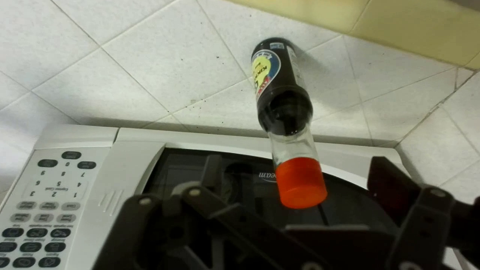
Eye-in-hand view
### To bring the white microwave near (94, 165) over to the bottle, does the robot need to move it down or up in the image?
Up

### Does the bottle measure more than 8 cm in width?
No

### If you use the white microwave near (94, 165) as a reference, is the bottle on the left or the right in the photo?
Right

